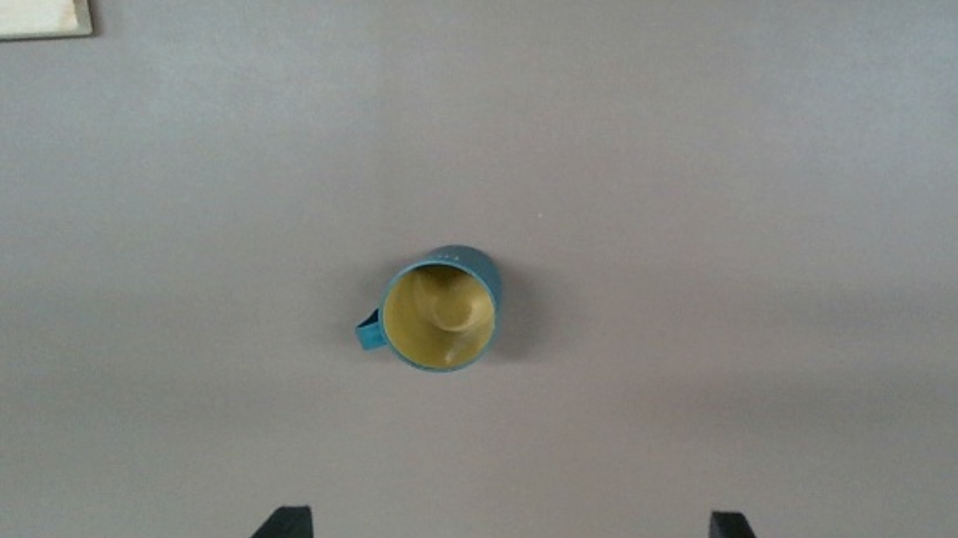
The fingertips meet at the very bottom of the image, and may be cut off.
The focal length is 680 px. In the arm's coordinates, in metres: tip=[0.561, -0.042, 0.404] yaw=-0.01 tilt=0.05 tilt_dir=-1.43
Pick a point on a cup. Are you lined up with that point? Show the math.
Cup: at (436, 317)
Going straight down, the gripper lands at: (540, 274)
Offset right in the image ≈ -0.088 m
Offset up in the image ≈ -0.035 m
Image right, in the arm's axes = (cos(yaw), sin(yaw)) = (cos(-0.01), sin(-0.01)) = (1.000, -0.010)
Image up, in the arm's axes = (-sin(yaw), cos(yaw)) = (0.010, 1.000)
Move = offset right * image right + offset up * image up = -0.088 * (1.000, -0.010) + (-0.035) * (0.010, 1.000) = (-0.088, -0.034) m
New position = tip + move = (0.561, -0.042) + (-0.088, -0.034) = (0.473, -0.076) m
Length of the move = sqrt((-0.088)^2 + (-0.034)^2) = 0.094 m
Lined up (within 0.02 m)? 0.094 >= 0.02, so no
